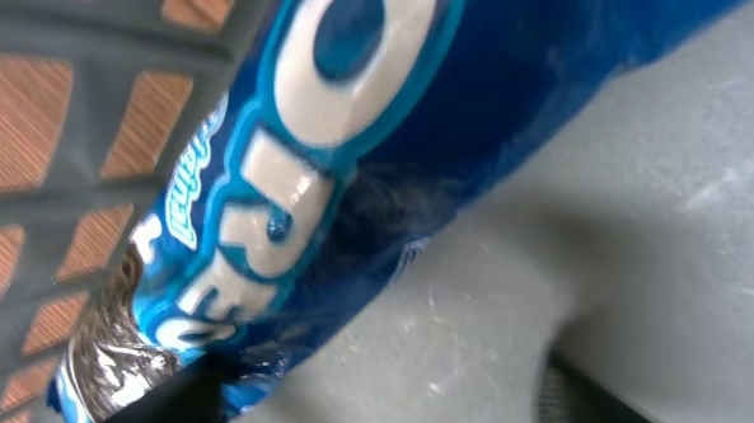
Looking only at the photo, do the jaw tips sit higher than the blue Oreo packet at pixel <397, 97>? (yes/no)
no
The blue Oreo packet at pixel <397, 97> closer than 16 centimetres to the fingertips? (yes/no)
yes
